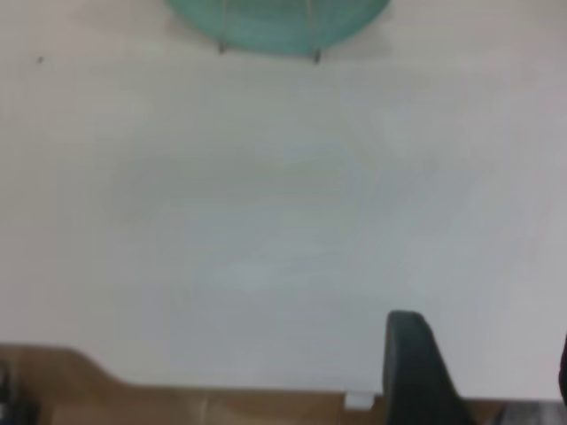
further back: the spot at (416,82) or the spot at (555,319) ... The spot at (416,82).
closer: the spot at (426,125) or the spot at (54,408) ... The spot at (54,408).
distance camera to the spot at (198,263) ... 42cm.
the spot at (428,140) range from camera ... 46cm.
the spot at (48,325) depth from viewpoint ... 41cm.
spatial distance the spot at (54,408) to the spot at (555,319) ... 37cm.
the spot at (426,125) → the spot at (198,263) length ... 22cm.
